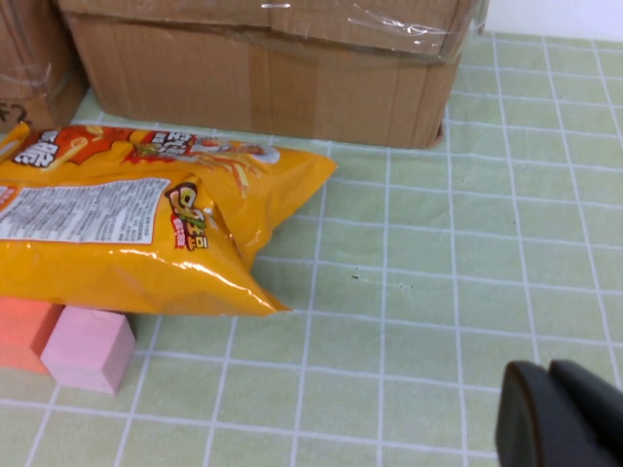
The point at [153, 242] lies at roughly 297 mm from the camera.
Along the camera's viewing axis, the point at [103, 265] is 304 mm out.
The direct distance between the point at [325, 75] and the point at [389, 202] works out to 103 mm.
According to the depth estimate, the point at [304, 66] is 412 mm from the camera.
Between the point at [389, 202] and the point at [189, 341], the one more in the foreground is the point at [189, 341].
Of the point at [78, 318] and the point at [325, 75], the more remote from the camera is the point at [325, 75].
